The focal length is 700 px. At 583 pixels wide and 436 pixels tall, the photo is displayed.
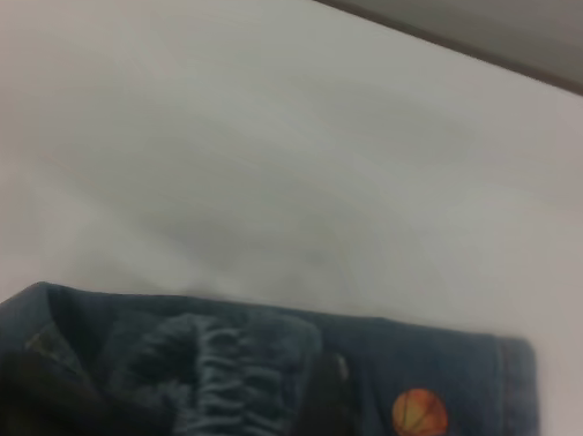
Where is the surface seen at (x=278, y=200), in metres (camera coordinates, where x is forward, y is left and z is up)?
(0.445, 0.008, 0.011)

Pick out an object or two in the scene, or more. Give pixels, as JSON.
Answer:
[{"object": "waistband", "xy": [203, 388]}]

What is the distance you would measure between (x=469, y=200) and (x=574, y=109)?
0.09m

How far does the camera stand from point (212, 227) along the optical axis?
1.455 ft

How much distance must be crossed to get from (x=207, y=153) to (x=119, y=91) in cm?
9.1

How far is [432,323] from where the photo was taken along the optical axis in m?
0.40

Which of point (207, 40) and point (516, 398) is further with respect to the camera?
point (207, 40)

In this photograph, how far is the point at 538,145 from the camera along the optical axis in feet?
1.40

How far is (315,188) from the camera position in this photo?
17.43 inches

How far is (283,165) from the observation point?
0.45 m

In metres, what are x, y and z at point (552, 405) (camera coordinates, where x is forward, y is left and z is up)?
(0.369, -0.132, -0.095)

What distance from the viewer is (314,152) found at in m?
0.45

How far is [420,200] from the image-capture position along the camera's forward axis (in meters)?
0.43

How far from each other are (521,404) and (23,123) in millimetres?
378

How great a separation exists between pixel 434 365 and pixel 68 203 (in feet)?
0.85

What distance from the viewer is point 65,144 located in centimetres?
49.1
